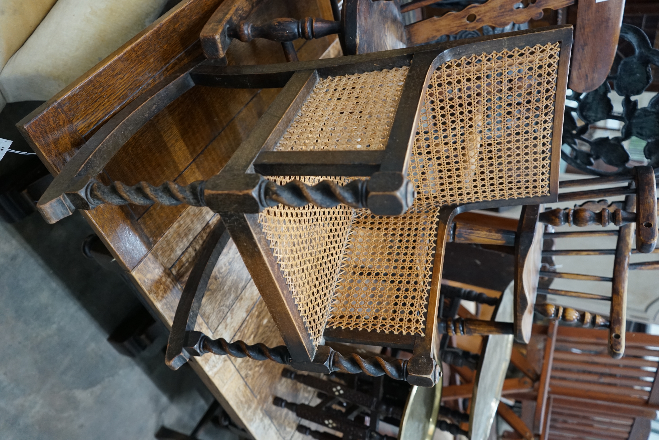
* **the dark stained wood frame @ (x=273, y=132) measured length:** 72 cm
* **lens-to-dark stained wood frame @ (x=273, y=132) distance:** 73 cm
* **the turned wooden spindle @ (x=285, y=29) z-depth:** 94 cm
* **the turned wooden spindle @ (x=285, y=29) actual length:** 19 cm
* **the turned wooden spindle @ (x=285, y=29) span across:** 4 cm
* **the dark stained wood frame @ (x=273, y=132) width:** 38 cm
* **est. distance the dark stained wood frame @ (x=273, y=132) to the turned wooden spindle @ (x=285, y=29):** 29 cm
